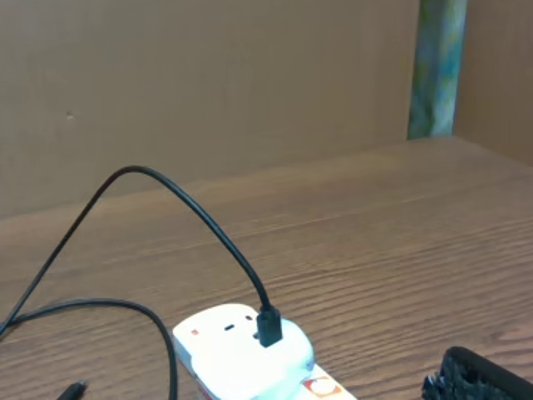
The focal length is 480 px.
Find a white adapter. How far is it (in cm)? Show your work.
Pixel: (248, 375)
Edge pixels: (198, 384), (301, 330)
Size in pixels = √((301 − 198)² + (384 − 330)²) = 116 px
Actual size ≈ 6.8 cm
Depth = focal length × actual size / size in pixels = 480 × 6.8 / 116 = 28.1 cm
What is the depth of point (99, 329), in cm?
39.1
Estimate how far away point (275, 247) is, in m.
0.479
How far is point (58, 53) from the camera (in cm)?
55.5
